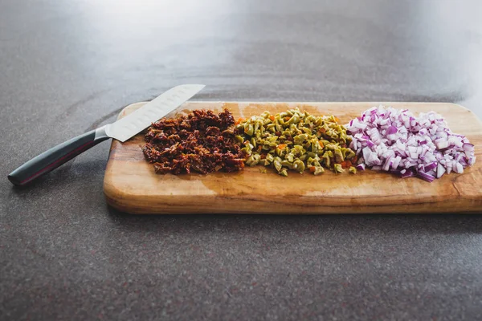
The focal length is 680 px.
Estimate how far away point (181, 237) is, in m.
0.76
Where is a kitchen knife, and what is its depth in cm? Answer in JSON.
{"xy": [104, 133], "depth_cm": 82.8}
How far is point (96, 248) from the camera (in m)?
0.75
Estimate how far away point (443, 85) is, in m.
1.06
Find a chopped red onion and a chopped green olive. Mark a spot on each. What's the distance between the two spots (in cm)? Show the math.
Chopped red onion: pixel (409, 143), depth: about 81.9 cm
Chopped green olive: pixel (294, 142), depth: about 82.2 cm
Difference across the image: about 13.8 cm
Depth difference = 82.2 - 81.9 = 0.3 cm
Total distance = sqrt(difference across the image^2 + depth difference^2) = sqrt(13.8^2 + 0.3^2) = 13.8 cm
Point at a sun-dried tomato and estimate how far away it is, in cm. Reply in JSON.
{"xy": [194, 144], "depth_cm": 81.4}
